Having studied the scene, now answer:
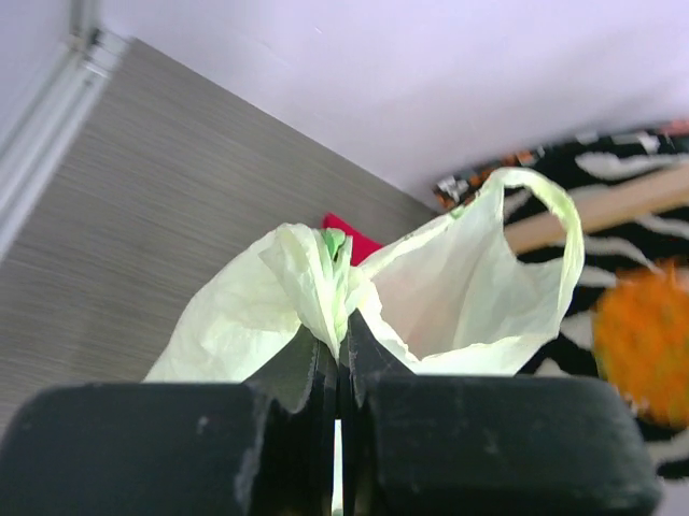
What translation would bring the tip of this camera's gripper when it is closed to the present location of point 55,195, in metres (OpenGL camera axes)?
(-0.316, 0.090, -0.311)

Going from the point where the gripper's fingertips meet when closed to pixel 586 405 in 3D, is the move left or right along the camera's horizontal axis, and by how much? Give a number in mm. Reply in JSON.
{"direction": "right", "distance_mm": 22}

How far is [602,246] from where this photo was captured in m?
0.572

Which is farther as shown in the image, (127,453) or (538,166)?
(538,166)

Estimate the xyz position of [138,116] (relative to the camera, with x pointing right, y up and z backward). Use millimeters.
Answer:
(-265, 184, -537)

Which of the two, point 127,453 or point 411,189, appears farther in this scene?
point 411,189

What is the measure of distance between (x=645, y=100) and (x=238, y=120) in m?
0.541

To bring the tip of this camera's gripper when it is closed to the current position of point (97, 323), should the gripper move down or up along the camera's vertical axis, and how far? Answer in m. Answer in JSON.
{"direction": "down", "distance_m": 0.049}

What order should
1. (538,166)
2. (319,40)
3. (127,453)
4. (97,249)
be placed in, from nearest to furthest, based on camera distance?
(127,453)
(97,249)
(319,40)
(538,166)

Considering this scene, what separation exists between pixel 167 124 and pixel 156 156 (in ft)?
0.171

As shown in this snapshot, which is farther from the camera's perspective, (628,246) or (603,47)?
(628,246)

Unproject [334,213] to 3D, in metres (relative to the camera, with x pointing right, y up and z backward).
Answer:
(-0.018, 0.074, -0.668)

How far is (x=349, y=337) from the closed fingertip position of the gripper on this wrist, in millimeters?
41

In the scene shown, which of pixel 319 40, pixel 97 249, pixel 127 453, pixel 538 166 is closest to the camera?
pixel 127 453

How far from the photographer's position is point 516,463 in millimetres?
30

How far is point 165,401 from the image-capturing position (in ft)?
0.109

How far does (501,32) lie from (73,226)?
0.527 m

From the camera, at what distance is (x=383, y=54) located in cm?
52.6

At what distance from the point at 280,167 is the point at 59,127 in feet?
0.913

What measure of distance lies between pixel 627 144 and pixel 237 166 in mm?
520

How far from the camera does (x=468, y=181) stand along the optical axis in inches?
26.56

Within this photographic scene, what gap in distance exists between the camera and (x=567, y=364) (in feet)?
1.931

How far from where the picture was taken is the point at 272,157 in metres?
0.632

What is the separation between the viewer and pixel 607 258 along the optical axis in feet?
1.850

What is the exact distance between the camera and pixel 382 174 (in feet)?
2.387

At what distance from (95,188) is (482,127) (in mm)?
511

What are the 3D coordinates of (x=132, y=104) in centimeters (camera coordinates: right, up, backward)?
(-27.3, 20.0, -53.8)
